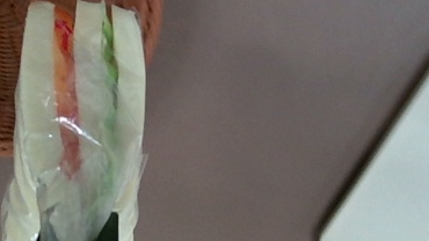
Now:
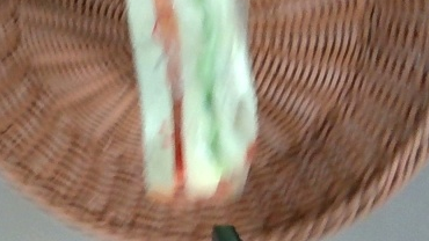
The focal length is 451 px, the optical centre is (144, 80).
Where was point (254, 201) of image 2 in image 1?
hidden
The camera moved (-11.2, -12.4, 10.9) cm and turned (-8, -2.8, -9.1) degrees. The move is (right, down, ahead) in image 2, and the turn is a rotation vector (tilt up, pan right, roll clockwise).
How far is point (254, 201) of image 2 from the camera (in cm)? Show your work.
Same point in image 1: hidden, so can't triangulate
Estimated depth: about 29.3 cm
